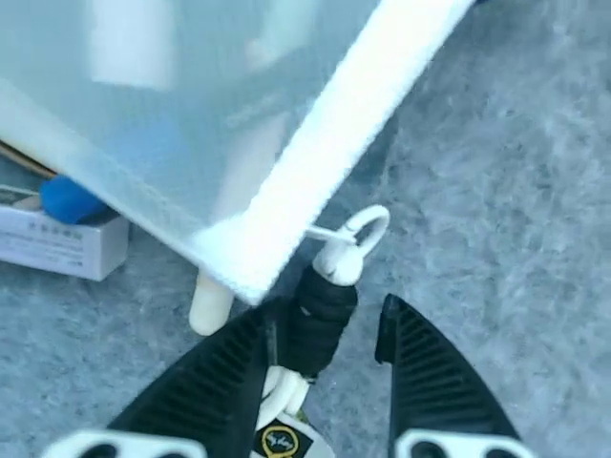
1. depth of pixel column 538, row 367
Depth: 13.2 centimetres.
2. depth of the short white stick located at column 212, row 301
Depth: 12.3 centimetres.
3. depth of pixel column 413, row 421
Depth: 8.2 centimetres.
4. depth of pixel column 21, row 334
Depth: 13.5 centimetres.
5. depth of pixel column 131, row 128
Depth: 11.8 centimetres.
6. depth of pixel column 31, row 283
Depth: 13.1 centimetres.
